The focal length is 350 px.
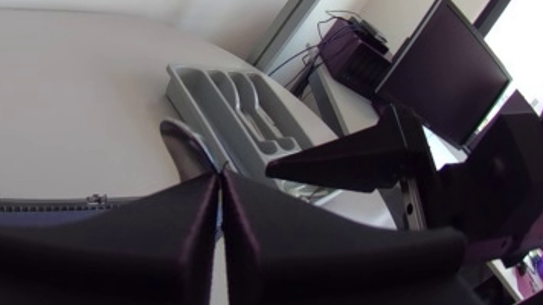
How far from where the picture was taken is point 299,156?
0.601 feet

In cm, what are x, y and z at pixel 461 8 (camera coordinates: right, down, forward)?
(121.8, -81.3, 178.6)

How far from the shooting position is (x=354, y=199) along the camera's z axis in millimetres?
824

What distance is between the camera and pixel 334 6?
67.47 inches

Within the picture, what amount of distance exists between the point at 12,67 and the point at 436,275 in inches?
23.67

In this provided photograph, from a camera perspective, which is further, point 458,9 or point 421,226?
point 458,9

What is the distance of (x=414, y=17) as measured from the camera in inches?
75.97

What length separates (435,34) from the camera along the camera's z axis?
1.112 m

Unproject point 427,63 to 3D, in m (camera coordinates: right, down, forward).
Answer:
(0.601, -0.307, 1.187)

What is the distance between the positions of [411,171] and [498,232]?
0.063m

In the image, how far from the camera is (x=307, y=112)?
1000 mm

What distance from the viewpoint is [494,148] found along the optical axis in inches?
5.78

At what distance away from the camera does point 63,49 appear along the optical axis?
1.763 feet

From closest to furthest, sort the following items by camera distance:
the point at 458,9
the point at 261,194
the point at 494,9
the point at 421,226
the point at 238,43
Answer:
the point at 261,194 → the point at 421,226 → the point at 458,9 → the point at 238,43 → the point at 494,9

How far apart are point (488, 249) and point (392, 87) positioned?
1.149 metres

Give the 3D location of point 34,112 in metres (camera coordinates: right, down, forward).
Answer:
(-0.344, -0.046, 0.419)

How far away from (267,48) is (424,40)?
0.592 meters

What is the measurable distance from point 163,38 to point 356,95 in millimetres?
905

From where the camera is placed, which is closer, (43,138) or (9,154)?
(9,154)

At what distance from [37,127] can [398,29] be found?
2090 millimetres

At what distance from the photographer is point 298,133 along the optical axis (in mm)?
786

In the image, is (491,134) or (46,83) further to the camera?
(46,83)

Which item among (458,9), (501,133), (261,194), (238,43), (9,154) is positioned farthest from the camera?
(238,43)
